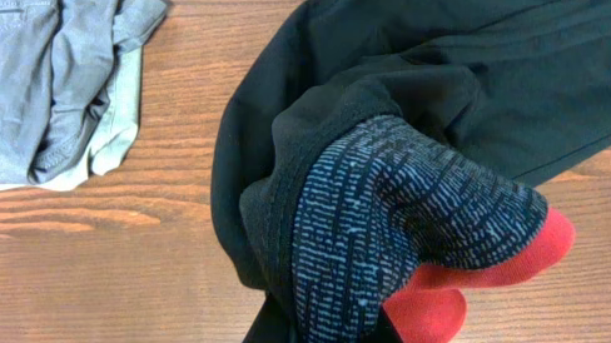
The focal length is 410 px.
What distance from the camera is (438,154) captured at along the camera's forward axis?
3.70 inches

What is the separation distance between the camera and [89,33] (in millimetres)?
358

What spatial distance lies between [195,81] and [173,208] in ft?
0.378

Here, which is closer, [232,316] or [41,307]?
[232,316]

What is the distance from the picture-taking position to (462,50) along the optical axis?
1.064 ft

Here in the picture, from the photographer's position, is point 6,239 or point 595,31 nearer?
point 595,31

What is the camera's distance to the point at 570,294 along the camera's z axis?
28.8 centimetres

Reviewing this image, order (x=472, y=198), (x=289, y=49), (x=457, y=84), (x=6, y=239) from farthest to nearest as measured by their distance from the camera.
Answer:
(x=6, y=239), (x=289, y=49), (x=457, y=84), (x=472, y=198)

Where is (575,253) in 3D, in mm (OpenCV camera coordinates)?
(199, 61, 292)

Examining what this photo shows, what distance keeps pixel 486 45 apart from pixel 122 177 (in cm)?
32.9

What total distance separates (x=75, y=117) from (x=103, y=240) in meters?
0.105

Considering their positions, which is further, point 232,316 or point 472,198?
point 232,316

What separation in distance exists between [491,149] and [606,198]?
3.64 inches

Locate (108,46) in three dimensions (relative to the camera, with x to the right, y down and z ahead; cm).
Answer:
(-17.5, -11.1, 36.2)

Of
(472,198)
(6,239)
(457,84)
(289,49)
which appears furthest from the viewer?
(6,239)

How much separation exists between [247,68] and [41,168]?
18.4 centimetres

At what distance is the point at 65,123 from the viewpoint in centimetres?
33.4

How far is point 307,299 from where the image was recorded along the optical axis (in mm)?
79

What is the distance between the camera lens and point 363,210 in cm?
8.4

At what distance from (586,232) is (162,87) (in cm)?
37.2

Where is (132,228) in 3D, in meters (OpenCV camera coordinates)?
(-0.145, 0.047, 0.351)

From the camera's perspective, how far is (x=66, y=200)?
1.199ft

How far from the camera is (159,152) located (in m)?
0.362
